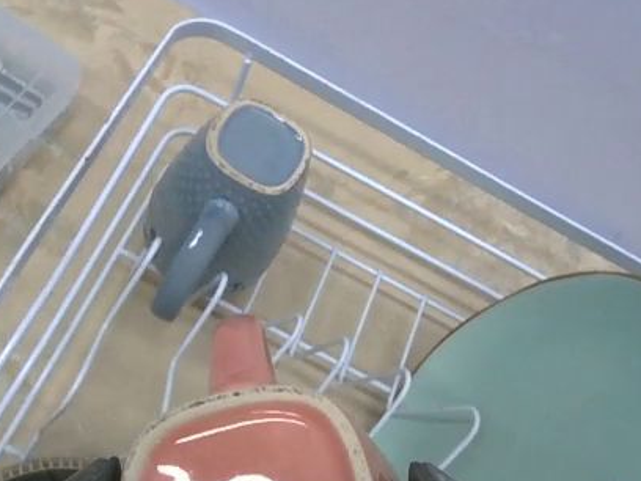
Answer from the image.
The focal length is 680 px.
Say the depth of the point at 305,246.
about 0.410 m
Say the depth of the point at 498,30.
about 0.409 m
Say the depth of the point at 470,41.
about 0.421 m
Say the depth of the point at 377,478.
about 0.129 m
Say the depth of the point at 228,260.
about 0.303 m
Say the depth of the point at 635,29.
about 0.378 m
